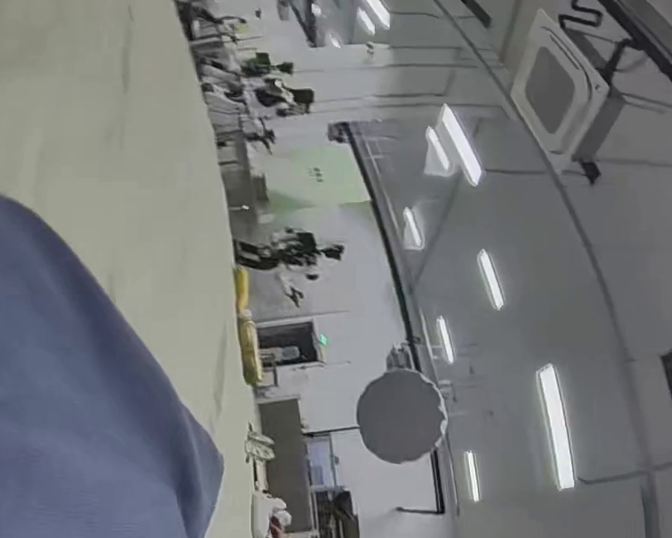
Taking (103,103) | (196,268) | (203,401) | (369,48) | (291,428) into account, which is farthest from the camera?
(369,48)

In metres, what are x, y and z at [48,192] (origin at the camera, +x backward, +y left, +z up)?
(-0.142, 0.096, 0.032)

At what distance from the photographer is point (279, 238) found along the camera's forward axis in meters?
5.11

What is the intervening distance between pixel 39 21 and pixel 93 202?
8.4 cm

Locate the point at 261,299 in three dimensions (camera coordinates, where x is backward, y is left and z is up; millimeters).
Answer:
(-5366, 853, -343)

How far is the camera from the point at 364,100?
7827mm

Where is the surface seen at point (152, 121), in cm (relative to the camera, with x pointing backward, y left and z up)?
(-35.4, 13.7, 12.5)

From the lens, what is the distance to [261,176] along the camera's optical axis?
5604 mm

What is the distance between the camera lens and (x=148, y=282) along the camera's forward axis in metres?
0.27

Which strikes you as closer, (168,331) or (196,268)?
(168,331)

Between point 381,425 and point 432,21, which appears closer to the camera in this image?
point 381,425

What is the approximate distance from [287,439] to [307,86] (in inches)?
220.39

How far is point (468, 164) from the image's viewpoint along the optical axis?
19.237ft

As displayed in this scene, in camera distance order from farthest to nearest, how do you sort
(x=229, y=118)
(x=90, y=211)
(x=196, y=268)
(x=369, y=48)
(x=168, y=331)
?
(x=369, y=48)
(x=229, y=118)
(x=196, y=268)
(x=168, y=331)
(x=90, y=211)

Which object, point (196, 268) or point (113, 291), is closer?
point (113, 291)

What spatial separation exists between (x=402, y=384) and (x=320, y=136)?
526.0 centimetres

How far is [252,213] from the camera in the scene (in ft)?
18.50

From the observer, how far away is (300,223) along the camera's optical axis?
5.76m

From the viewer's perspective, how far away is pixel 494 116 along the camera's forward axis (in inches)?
337.24

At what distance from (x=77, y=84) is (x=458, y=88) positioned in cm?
872.1

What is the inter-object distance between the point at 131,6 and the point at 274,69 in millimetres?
6085

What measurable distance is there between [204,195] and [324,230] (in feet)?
16.73

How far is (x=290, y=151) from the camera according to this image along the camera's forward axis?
20.834 ft
